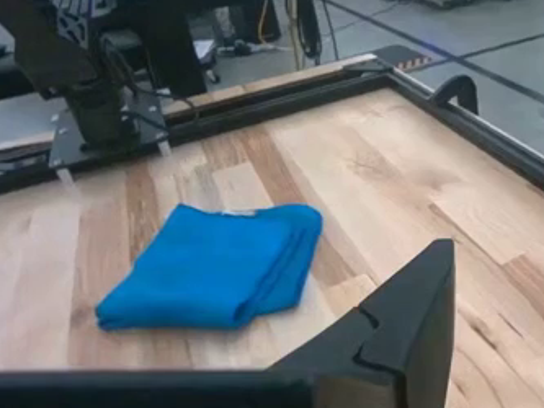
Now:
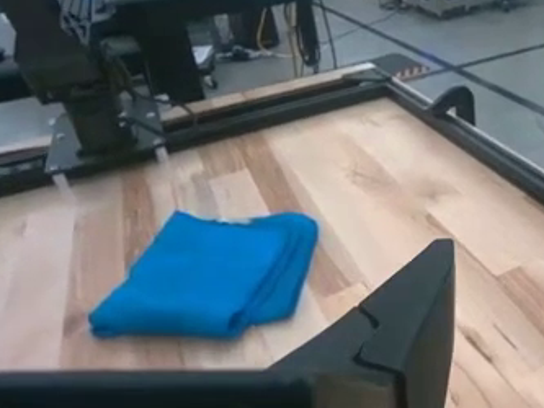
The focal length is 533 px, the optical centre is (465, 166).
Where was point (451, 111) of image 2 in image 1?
[453, 101]
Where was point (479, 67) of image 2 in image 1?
[481, 57]
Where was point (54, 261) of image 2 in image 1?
[60, 255]
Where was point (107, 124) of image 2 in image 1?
[109, 119]
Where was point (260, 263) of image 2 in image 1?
[264, 254]
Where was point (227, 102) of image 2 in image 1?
[229, 94]
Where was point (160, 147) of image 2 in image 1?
[163, 141]
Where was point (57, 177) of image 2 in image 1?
[61, 171]
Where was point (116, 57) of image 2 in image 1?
[117, 52]
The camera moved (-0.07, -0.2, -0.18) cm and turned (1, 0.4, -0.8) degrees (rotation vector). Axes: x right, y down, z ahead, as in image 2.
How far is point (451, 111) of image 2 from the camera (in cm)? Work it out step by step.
In image 1: (453, 101)
Lens distortion: small
Without the rotation = (453, 101) rotated by (-1, -0.4, 0.8) degrees = (450, 110)
Disparity in x = 450 - 451 = -1 px, too small to triangulate
Depth: about 70.2 cm
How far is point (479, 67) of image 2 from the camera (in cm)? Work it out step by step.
In image 1: (481, 57)
Lens distortion: small
Without the rotation = (481, 57) rotated by (-1, -0.4, 0.8) degrees = (479, 67)
Disparity in x = 479 - 479 = 0 px, too small to triangulate
Depth: about 368.9 cm
